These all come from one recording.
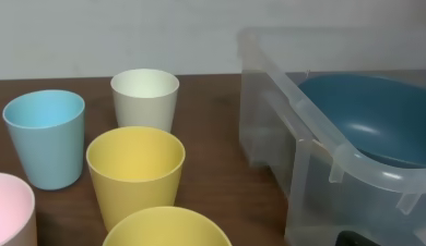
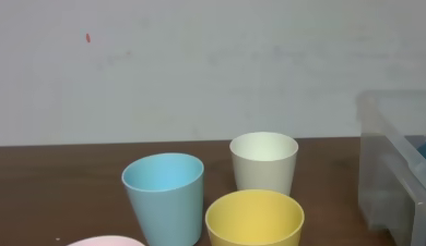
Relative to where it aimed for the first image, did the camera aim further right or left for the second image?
left
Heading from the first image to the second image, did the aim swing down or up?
up
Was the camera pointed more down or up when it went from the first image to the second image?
up
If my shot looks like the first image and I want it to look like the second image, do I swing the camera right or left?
left
